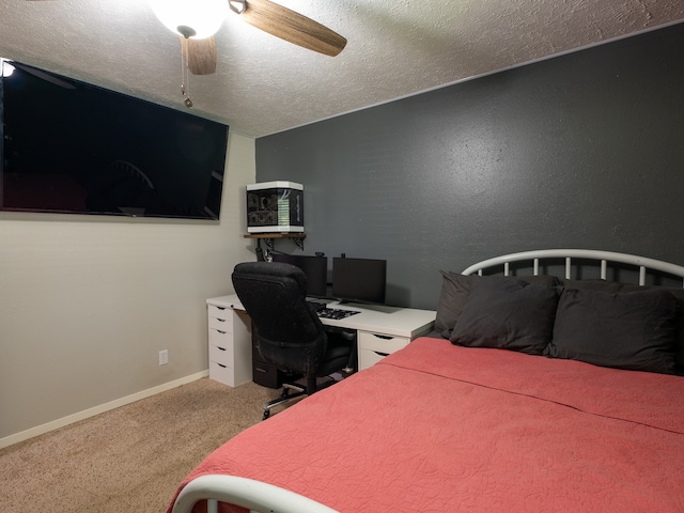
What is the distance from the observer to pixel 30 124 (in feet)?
7.06

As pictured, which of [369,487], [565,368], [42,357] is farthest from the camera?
[42,357]

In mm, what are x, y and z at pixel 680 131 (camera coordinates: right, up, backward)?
(1706, 628, -1813)

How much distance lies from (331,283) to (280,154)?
1.41 m

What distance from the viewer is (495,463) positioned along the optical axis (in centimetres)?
91

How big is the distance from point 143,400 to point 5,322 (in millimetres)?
1061

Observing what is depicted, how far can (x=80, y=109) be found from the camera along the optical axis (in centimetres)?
233

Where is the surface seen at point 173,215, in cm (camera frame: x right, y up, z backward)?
(-140, 34, -299)

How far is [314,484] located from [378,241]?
7.18 feet

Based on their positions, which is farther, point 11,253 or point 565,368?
point 11,253

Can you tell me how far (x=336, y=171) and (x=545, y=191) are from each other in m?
1.64

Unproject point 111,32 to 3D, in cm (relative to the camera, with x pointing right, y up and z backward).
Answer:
(-115, 112, -180)

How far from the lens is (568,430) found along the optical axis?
3.55 feet

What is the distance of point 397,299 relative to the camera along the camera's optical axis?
111 inches

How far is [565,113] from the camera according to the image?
210 cm

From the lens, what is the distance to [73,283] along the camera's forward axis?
2465mm

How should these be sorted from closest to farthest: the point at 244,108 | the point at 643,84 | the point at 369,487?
the point at 369,487, the point at 643,84, the point at 244,108

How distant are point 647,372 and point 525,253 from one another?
33.1 inches

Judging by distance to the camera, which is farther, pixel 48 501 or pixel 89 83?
pixel 89 83

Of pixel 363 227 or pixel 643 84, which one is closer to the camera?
pixel 643 84

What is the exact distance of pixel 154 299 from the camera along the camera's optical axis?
2.91 meters

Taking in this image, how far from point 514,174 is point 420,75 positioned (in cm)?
88

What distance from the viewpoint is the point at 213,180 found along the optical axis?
3.24 meters
